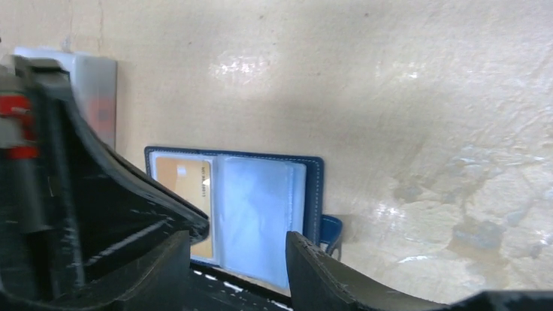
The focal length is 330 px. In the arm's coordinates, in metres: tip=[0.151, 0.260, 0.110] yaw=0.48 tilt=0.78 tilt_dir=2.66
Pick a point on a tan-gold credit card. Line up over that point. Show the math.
Tan-gold credit card: at (182, 173)
Where the gripper would land: (301, 200)
Offset right in the picture: about -0.105 m
Offset up in the picture: about 0.011 m
Picture right, in the arm's axes = (cos(yaw), sin(yaw)) = (cos(0.48), sin(0.48)) = (0.887, 0.462)
Picture up, in the arm's axes = (-sin(yaw), cos(yaw)) = (-0.462, 0.887)
Move = offset right * picture right + offset up * picture up = -0.105 * (0.887, 0.462) + 0.011 * (-0.462, 0.887) = (-0.098, -0.039) m
New position = tip + move = (0.151, 0.260) + (-0.098, -0.039) = (0.053, 0.221) m
Distance to move = sqrt((-0.098)^2 + (-0.039)^2) = 0.105 m
Lined up before moving (within 0.02 m)? 0.105 >= 0.02, so no
